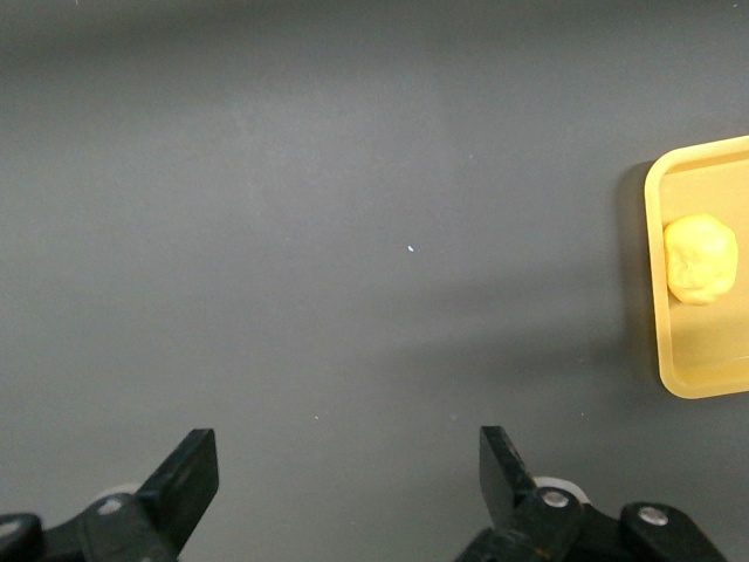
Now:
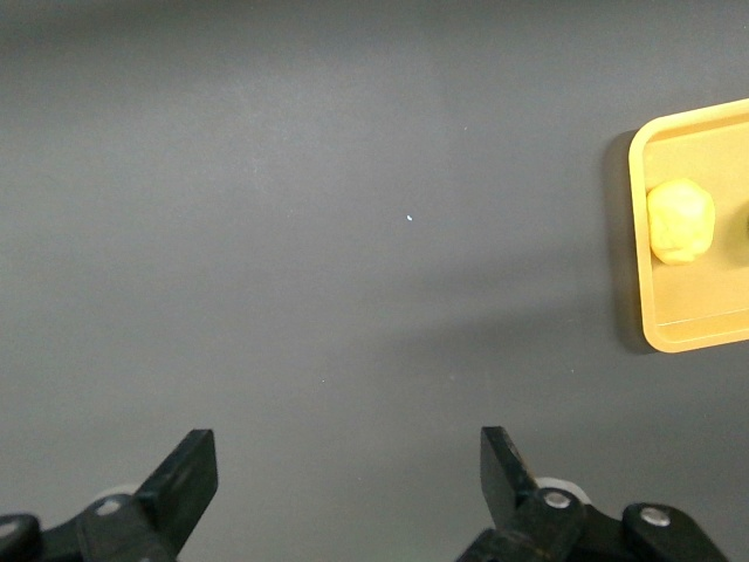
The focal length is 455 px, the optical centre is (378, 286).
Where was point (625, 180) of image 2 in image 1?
[640, 214]
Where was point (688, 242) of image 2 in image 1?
[709, 282]
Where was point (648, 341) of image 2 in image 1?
[665, 384]
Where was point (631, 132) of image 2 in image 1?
[647, 163]
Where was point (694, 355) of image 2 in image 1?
[715, 400]
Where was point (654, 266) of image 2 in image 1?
[672, 305]
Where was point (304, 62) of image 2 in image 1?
[304, 86]
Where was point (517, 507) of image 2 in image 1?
on the gripper
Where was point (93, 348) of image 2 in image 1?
[78, 376]
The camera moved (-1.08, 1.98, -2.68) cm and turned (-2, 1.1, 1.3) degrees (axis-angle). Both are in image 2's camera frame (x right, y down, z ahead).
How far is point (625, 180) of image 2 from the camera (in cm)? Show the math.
Match in image 1: (640, 214)
Lens distortion: small
With the camera's turn undone = (640, 214) rotated by (2, -1.1, -1.3) degrees = (628, 193)
Parallax in y = 193 - 180 = 13 px
Pixels from centre = 193 - 286 = -93 px
Depth = (focal length × move down - pixels from centre × move ahead) / parallax = (455 × 1.98 - (-93) × (-2.68)) / 13 = (900.9 - 249.24) / 13 = 651.66 / 13 = 50.1 cm
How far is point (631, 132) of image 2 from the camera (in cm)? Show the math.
Match in image 1: (647, 163)
Lens distortion: small
With the camera's turn undone = (647, 163) rotated by (2, -1.1, -1.3) degrees = (635, 141)
Parallax in y = 141 - 132 = 9 px, too small to triangulate
Depth ≈ 49.6 cm
